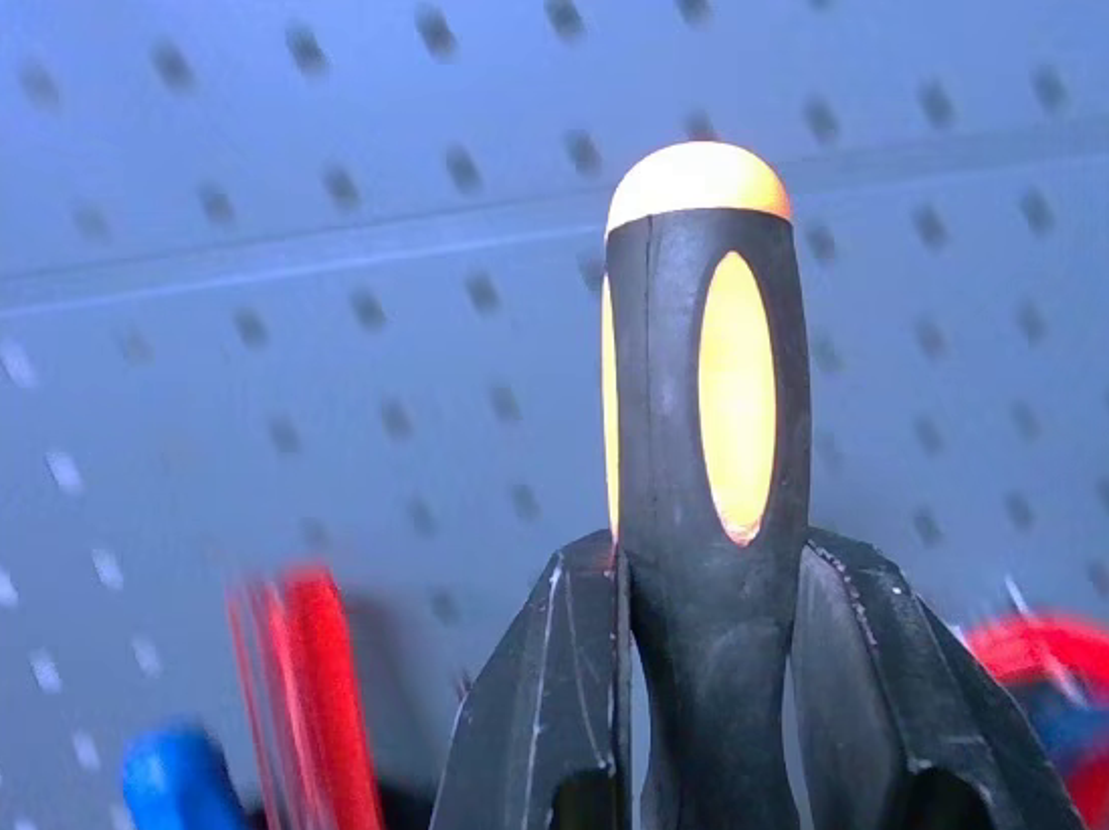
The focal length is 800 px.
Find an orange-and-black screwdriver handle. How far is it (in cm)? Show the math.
Position in the image: (706, 332)
Opposite edges: (612, 517), (807, 507)
Apparent size = sqrt((807 - 612)^2 + (517 - 507)^2) = 195 px
Physical size: about 2.3 cm
Depth = focal length * physical size / apparent size = 800 * 2.3 / 195 = 9.4 cm
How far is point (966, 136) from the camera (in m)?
0.18
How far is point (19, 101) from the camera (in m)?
0.17
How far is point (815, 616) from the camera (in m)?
0.09
